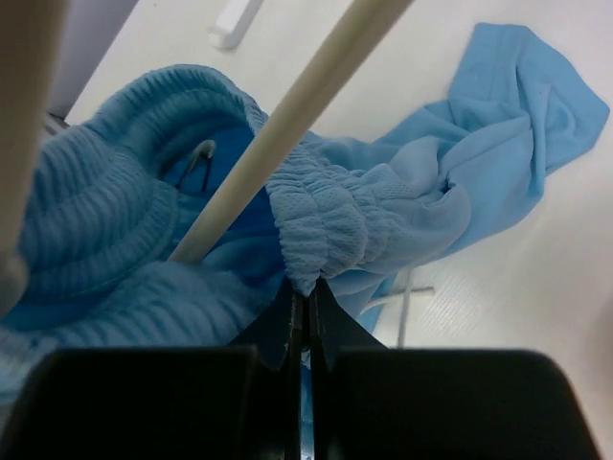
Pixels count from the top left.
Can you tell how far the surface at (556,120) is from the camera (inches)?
14.2 in
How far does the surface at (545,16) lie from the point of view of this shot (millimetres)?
378 mm
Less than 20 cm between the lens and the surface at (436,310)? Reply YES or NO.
NO
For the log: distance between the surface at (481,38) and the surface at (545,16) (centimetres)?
6.3 cm
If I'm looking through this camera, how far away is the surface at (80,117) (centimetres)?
52.8 cm
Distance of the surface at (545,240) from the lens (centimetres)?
35.9 cm
